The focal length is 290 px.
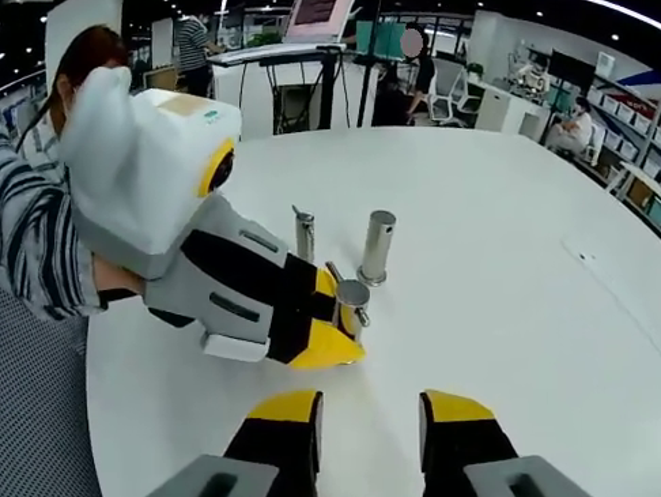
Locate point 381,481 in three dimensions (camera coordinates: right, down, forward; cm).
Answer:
(2.7, 13.5, 12.5)

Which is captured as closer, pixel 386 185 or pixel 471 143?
pixel 386 185

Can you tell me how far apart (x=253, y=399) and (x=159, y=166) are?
14.9cm

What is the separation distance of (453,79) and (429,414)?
2728mm

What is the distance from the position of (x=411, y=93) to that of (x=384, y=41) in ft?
2.439

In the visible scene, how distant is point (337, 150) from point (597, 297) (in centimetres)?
45.4

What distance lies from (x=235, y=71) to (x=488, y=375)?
6.448ft

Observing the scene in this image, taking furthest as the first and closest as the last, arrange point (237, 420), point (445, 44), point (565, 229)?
1. point (445, 44)
2. point (565, 229)
3. point (237, 420)

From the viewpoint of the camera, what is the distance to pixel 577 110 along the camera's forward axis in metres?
2.430

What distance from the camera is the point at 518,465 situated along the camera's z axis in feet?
0.140

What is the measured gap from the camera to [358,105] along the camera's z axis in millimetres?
1890

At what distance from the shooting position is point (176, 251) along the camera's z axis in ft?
0.390

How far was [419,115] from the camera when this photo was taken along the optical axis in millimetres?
2130

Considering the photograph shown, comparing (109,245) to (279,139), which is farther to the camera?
(279,139)

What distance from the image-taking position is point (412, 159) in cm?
46.6

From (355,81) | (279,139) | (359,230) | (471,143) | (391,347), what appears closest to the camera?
(391,347)

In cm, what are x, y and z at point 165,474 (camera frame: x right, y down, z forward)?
(-10.7, 13.5, 11.4)

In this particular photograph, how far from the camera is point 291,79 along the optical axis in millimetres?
1736

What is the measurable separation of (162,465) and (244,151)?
448 millimetres

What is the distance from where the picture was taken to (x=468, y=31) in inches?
157.34

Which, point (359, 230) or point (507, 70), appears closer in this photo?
point (359, 230)

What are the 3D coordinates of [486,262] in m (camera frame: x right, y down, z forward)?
(0.166, 0.013, 0.277)

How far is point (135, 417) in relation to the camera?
139 mm
